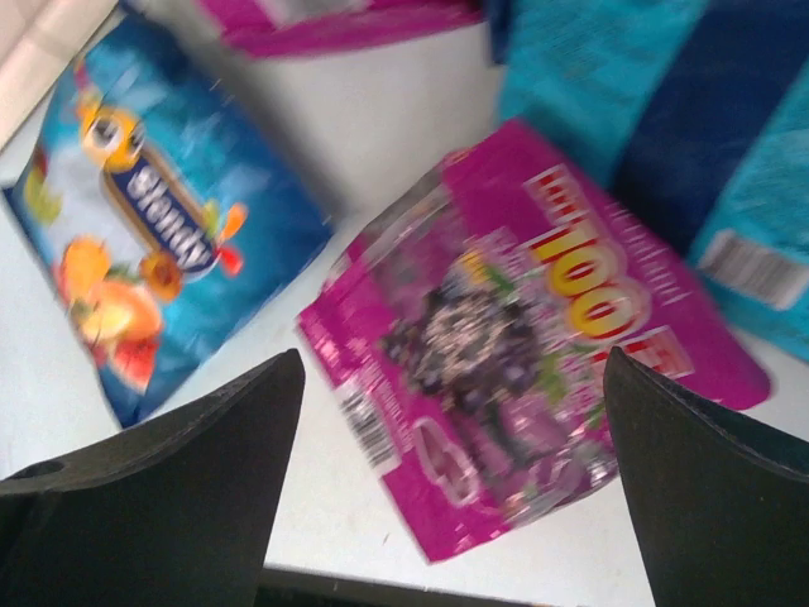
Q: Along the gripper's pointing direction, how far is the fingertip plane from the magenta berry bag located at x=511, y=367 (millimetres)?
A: about 28 mm
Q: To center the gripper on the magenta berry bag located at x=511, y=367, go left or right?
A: right
